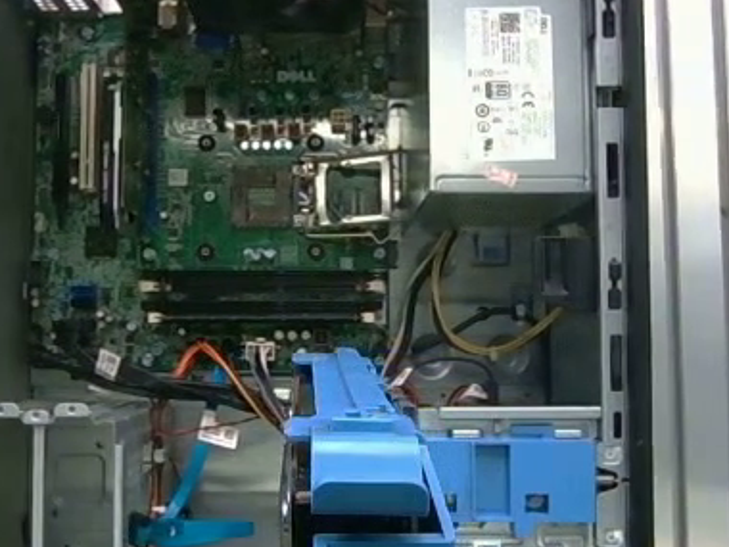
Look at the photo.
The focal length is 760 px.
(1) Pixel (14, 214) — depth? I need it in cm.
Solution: About 46.4 cm from the camera.
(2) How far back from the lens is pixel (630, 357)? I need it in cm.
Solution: I'd say 36.7 cm.
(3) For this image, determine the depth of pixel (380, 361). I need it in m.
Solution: 0.504 m.
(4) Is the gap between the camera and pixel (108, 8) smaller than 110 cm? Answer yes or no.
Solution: Yes
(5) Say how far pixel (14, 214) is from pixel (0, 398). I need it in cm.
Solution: approx 11.6 cm
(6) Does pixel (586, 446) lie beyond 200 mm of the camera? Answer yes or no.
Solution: Yes
